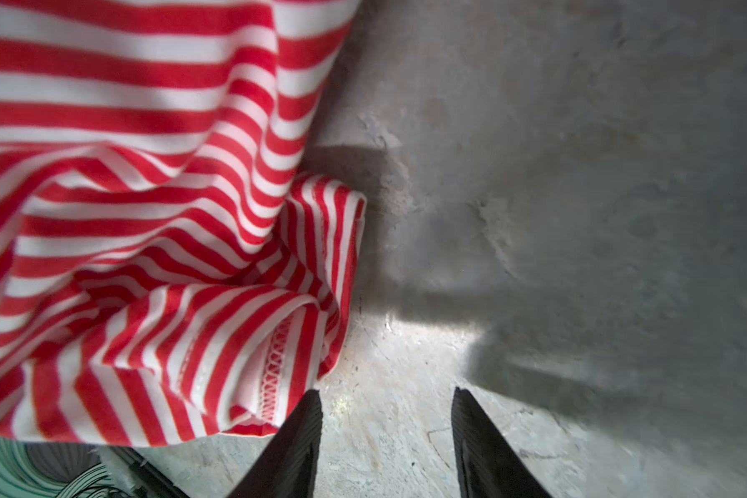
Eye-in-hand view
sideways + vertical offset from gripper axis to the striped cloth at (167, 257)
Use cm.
7.9 cm left, 3.8 cm up.
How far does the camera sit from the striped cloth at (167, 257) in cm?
10.4 cm.
